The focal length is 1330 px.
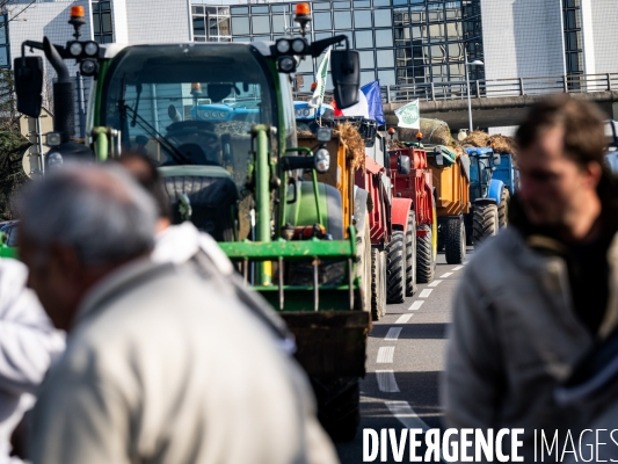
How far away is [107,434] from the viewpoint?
7.70 ft

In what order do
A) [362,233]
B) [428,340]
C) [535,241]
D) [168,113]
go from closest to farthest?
1. [535,241]
2. [168,113]
3. [362,233]
4. [428,340]

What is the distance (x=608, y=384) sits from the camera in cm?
324

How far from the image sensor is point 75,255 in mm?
2493

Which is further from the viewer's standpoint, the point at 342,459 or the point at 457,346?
the point at 342,459

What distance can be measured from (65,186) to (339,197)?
27.0 ft

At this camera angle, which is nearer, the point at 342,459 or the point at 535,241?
the point at 535,241

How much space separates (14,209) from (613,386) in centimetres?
3213

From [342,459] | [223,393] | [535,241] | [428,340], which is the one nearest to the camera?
[223,393]

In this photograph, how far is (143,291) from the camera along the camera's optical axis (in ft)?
8.10

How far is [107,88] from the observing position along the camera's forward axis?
9.66 m

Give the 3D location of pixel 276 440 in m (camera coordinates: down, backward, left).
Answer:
(0.38, -2.44, 0.06)

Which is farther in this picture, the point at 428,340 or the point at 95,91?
the point at 428,340

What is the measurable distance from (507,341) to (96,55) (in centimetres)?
657

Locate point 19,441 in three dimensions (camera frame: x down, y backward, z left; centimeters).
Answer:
(56, -357, 78)

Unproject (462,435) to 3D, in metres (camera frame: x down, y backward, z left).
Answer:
(0.56, -3.65, -0.42)

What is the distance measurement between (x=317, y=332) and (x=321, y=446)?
4663 mm

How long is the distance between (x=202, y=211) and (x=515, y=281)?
5.61 metres

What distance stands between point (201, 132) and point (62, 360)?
7.02m

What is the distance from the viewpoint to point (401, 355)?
1304cm

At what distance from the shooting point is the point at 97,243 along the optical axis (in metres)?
2.47

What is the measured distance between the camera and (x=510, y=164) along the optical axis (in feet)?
107

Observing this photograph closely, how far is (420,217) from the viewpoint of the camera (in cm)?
2244
